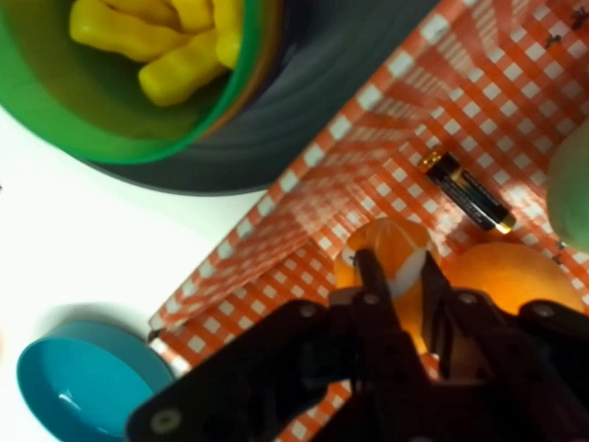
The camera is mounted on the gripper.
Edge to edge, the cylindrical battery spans 1.4cm.
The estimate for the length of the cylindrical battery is 5.0cm.
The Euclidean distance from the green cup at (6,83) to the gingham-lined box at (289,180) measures 7.8cm.
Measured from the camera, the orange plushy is 17.6cm away.
